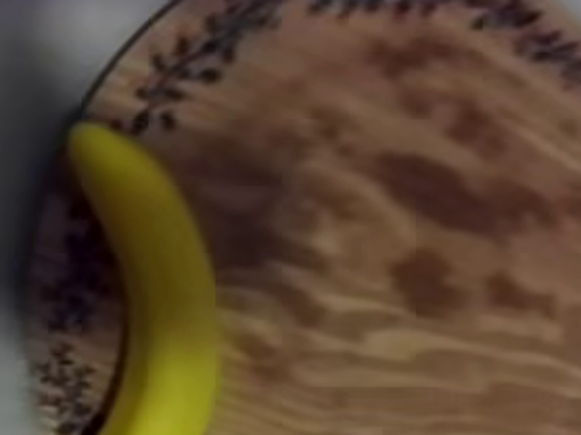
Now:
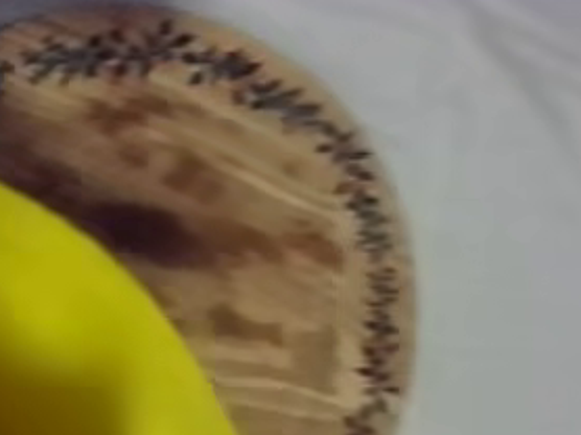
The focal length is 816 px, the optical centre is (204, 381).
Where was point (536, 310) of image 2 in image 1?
out of view
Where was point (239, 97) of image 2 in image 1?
[520, 47]
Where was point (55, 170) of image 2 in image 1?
[334, 116]
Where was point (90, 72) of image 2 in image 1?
[371, 6]
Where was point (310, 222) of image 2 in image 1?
out of view
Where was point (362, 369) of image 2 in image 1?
out of view
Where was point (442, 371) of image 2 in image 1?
out of view
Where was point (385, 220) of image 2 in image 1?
out of view
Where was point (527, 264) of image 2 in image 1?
out of view
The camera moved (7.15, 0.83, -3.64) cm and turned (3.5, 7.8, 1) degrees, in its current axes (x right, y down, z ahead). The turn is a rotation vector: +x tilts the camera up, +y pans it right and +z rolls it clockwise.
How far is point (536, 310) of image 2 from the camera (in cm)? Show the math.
Same point in image 1: out of view, so can't triangulate
Depth ≈ 46.2 cm
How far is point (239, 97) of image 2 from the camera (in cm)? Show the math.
Same point in image 1: (520, 47)
Lens distortion: too large to triangulate
Depth ≈ 35.9 cm
